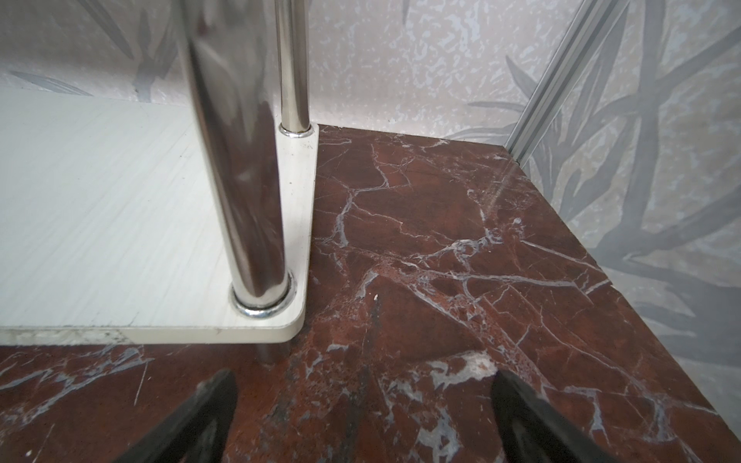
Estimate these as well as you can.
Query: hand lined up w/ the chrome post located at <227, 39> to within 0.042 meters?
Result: No
